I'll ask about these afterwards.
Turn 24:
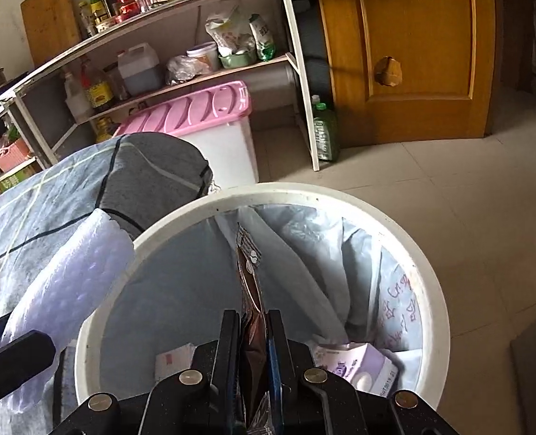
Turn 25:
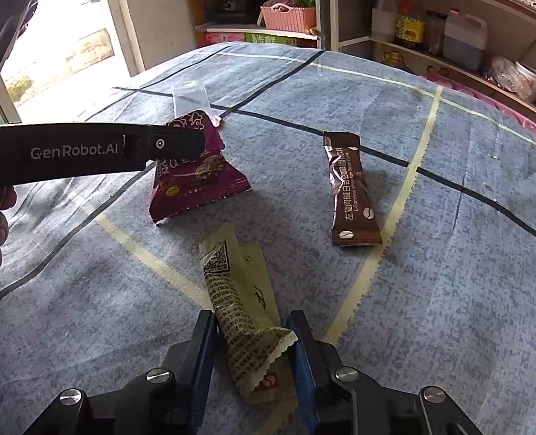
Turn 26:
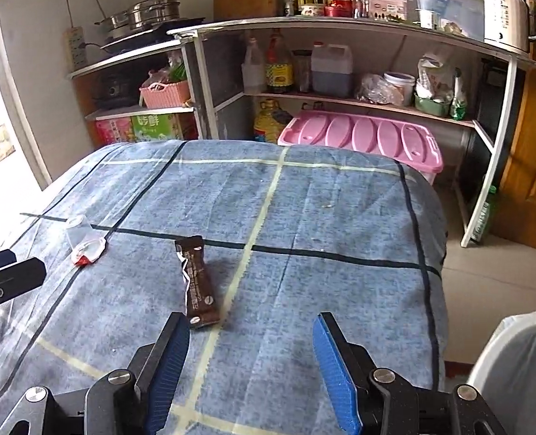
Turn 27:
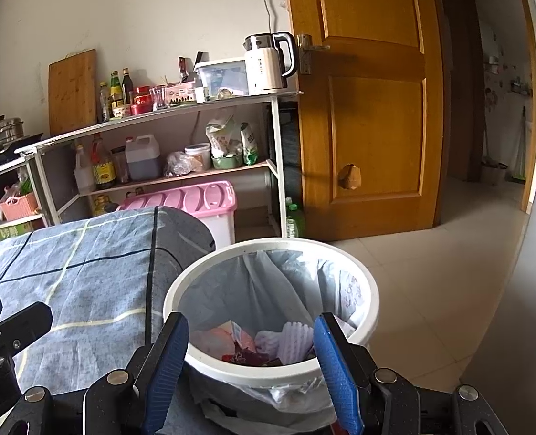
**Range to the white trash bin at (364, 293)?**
0.310m

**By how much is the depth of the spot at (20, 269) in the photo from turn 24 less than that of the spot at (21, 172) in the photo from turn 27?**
0.725m

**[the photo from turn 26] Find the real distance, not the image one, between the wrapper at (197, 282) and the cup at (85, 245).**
0.164m

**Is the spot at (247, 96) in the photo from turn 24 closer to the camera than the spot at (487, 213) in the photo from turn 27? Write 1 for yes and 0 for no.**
1

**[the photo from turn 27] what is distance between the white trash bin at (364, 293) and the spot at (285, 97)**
0.942m

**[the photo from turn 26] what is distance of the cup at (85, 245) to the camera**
0.287m

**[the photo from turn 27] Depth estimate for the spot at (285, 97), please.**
1.074m

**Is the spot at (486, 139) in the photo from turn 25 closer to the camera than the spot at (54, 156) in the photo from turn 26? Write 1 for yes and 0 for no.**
1

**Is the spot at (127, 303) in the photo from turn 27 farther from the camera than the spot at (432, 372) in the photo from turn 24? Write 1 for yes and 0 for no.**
1

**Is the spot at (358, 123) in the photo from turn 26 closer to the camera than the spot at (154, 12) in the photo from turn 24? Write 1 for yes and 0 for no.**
0

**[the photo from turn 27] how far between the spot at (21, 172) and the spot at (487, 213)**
2.761m

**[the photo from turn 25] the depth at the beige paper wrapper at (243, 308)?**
0.118m

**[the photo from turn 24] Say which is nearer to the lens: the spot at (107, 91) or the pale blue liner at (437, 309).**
the pale blue liner at (437, 309)

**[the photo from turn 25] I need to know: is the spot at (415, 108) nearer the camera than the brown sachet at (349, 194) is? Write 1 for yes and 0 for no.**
0

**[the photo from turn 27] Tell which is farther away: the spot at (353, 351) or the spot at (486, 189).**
the spot at (486, 189)

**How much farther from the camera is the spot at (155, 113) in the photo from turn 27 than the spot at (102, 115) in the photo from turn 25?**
0.654m

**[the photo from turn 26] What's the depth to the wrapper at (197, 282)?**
0.227m

